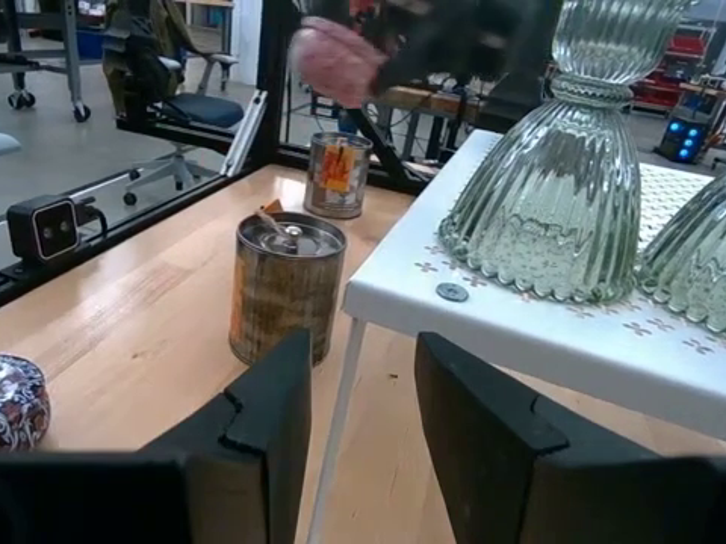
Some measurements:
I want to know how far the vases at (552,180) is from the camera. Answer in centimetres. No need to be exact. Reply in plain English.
The vases at (552,180) has a depth from the camera of 16 centimetres.
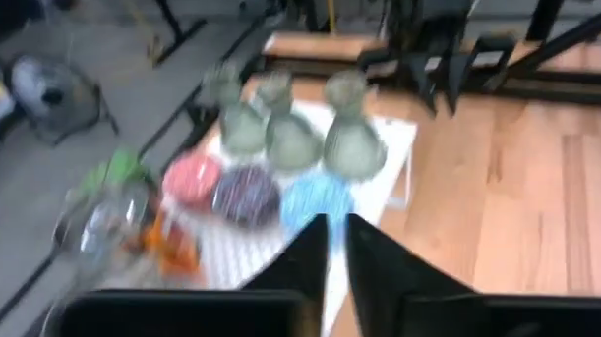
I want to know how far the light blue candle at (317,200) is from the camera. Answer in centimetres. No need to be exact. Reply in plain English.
The light blue candle at (317,200) has a depth from the camera of 27 centimetres.
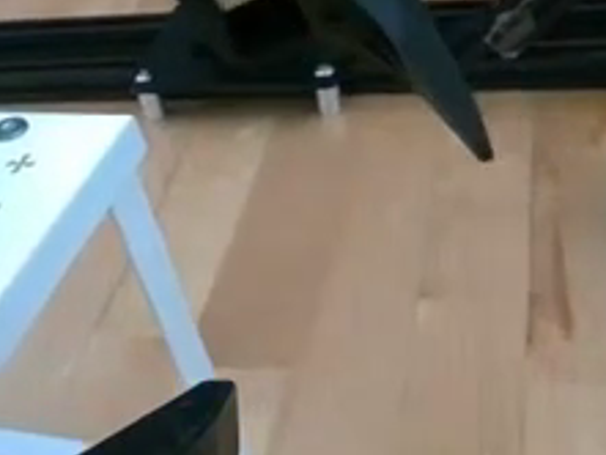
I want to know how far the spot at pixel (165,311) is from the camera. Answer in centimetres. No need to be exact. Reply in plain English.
The spot at pixel (165,311) has a depth from the camera of 26 centimetres.
